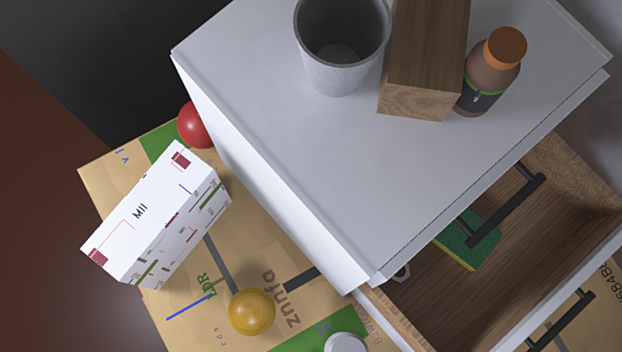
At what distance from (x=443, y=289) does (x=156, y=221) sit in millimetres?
364

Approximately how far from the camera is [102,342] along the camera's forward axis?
186.0cm

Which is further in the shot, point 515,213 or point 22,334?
point 22,334

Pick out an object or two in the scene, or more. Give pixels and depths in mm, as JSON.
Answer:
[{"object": "bottle", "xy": [490, 70], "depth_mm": 524}, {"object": "cup", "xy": [340, 41], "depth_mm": 621}, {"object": "box", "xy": [159, 219], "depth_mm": 793}, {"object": "block", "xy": [424, 59], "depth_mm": 544}]

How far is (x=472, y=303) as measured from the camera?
33.41 inches

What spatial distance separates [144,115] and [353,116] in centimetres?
100.3

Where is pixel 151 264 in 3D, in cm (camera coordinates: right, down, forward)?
(-20.1, 11.2, 85.3)

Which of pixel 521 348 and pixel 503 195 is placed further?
pixel 521 348

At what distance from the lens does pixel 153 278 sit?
0.914m

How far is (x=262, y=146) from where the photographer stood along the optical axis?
60.9 cm

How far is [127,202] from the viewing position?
0.796 m

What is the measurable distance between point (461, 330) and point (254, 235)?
33.7cm

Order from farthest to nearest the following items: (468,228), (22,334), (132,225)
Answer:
(22,334)
(132,225)
(468,228)

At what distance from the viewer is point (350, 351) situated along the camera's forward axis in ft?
2.777

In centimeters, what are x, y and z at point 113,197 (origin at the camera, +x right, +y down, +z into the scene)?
(-29.8, 3.3, 102.0)

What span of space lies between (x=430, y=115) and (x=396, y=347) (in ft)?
1.588

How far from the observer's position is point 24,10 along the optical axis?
3.160 feet

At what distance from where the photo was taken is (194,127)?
3.197ft
